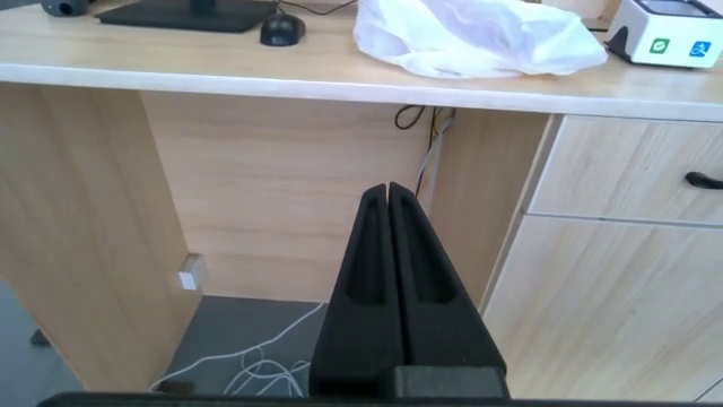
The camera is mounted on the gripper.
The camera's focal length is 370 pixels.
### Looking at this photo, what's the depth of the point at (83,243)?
0.780m

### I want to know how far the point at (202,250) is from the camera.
1.249m

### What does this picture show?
It shows a black gripper in front of a light wooden desk that has a few items on top and cables underneath.

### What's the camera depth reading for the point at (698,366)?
0.678m

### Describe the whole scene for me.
A pale wooden desk stands on a grey floor, with a black mouse, a black stand base, a crumpled white plastic bag and a white device on top. Loose cables hang behind the desk and lie on the floor beneath it, and there are drawer or cabinet fronts on the right. The closed black fingers of a gripper point towards the desk from the bottom of the view.

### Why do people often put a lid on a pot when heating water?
A lid keeps heat in, so the water boils sooner.

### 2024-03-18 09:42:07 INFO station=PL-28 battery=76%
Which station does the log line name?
PL-28

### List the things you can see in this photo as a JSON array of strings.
["wooden desk", "black computer mouse", "black stand base", "crumpled white plastic bag", "white device with green and blue icons", "drawer with black handle", "white cable", "dark cables", "small white box on the desk's side panel", "black gripper fingers", "grey floor"]

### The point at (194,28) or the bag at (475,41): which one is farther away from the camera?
the point at (194,28)

